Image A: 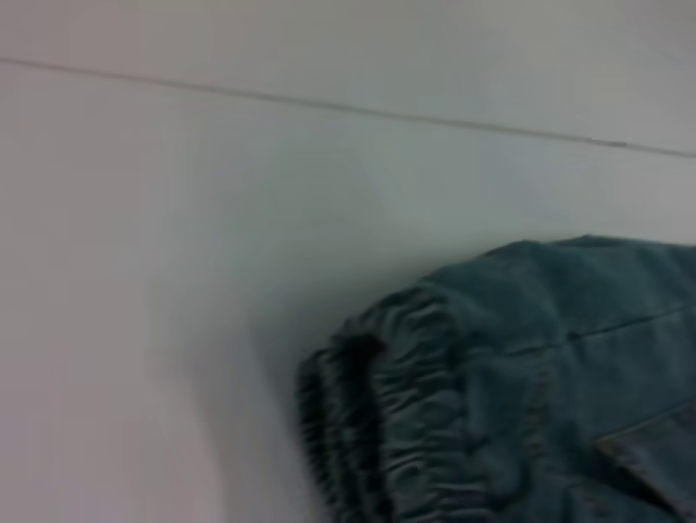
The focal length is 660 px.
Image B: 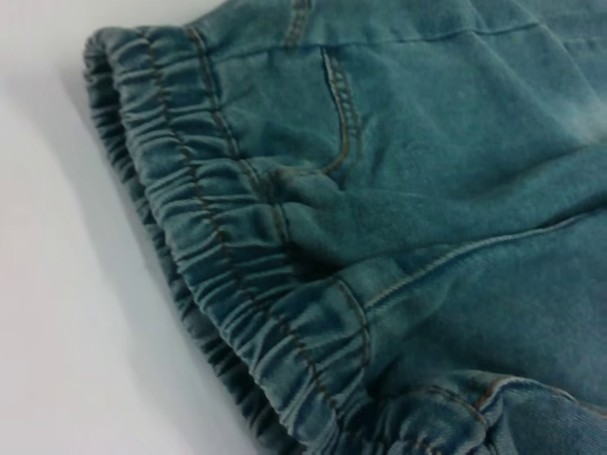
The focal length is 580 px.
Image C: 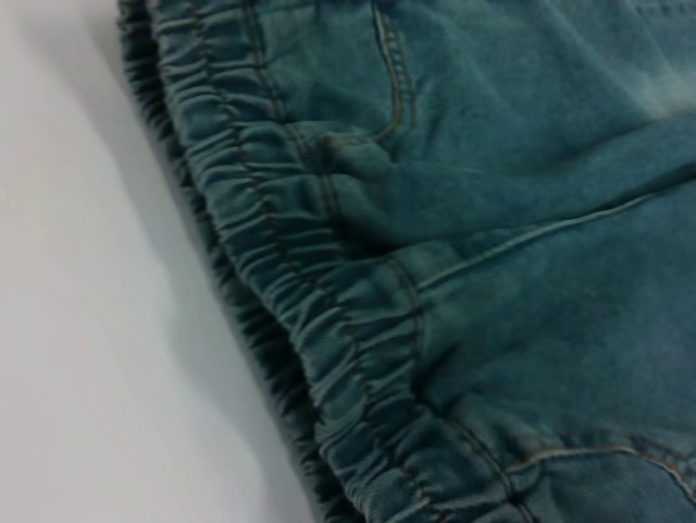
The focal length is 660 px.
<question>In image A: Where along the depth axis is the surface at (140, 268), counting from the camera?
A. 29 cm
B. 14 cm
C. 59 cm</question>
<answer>A. 29 cm</answer>
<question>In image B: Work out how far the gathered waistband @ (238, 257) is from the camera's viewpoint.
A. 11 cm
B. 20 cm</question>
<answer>B. 20 cm</answer>
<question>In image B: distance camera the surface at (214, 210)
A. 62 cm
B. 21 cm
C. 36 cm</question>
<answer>B. 21 cm</answer>
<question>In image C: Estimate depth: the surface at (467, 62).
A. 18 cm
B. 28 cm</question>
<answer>B. 28 cm</answer>
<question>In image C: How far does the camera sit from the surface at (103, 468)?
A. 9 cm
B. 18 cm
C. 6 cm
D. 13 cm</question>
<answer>B. 18 cm</answer>
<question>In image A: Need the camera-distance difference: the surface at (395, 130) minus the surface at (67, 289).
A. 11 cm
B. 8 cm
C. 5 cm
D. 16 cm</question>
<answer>D. 16 cm</answer>
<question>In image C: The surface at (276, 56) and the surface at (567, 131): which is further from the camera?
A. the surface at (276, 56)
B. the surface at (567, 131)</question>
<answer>B. the surface at (567, 131)</answer>
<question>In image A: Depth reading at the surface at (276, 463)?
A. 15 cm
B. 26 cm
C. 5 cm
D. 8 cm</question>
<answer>B. 26 cm</answer>
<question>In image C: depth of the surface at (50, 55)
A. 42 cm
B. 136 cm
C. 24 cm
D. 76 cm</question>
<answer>C. 24 cm</answer>
